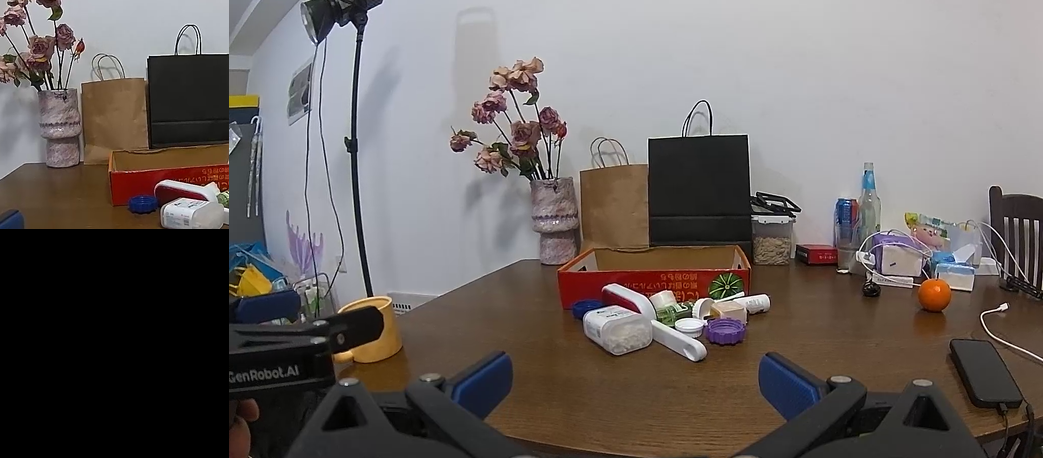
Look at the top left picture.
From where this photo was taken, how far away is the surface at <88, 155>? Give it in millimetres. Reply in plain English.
1022 mm or so.
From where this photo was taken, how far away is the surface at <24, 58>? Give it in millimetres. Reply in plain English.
907 mm or so.
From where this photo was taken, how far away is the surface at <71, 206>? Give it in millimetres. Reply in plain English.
630 mm or so.
